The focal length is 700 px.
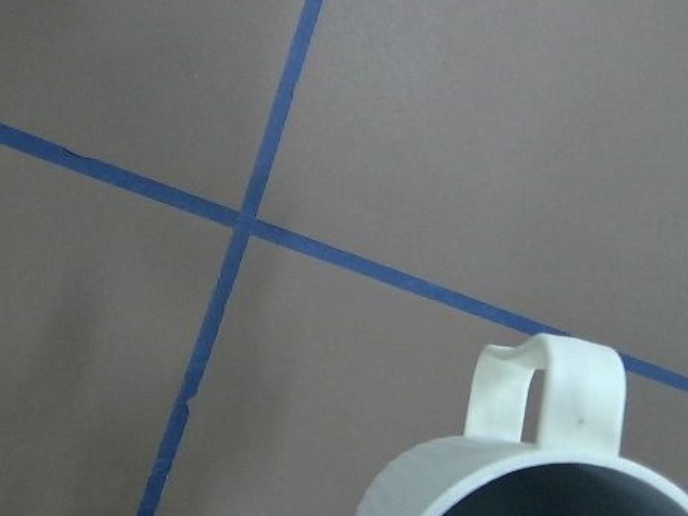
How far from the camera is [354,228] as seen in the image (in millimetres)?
413

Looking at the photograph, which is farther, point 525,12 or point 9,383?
point 525,12

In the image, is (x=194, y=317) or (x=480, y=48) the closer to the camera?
(x=194, y=317)

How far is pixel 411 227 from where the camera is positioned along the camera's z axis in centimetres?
42.6

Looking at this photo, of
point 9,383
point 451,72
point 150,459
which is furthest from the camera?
point 451,72

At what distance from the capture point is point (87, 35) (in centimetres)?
36.2

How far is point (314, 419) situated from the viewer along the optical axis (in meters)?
0.401

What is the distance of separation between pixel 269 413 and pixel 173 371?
0.195ft

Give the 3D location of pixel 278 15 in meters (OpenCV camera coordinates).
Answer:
(-0.038, -0.139, 0.399)

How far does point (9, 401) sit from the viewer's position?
34.4 centimetres

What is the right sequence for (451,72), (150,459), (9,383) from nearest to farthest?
(9,383), (150,459), (451,72)

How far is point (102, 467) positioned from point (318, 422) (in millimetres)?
120

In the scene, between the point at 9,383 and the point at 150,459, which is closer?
the point at 9,383

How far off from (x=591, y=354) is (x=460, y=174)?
0.884ft

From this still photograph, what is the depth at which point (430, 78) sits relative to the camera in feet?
1.420

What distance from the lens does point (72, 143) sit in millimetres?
358

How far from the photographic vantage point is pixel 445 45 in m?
0.437

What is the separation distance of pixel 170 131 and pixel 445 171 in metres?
0.169

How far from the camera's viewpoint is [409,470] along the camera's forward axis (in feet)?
0.633

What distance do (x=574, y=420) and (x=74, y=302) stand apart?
26.8cm

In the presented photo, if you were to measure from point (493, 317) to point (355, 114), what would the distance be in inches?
6.06

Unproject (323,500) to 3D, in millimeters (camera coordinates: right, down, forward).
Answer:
(-12, 140, 402)

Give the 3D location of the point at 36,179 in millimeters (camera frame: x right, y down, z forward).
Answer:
(-157, -40, 351)
